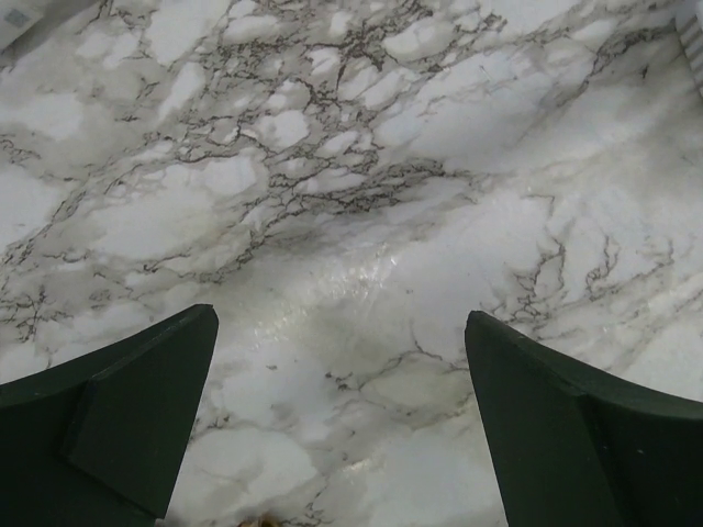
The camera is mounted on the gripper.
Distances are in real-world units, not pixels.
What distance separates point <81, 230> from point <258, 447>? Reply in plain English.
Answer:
The distance of point <81, 230> from point <258, 447> is about 17.3 centimeters.
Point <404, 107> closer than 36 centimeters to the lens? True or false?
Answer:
True
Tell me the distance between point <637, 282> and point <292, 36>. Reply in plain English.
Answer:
The vector from point <637, 282> to point <292, 36> has a length of 24.0 centimeters.
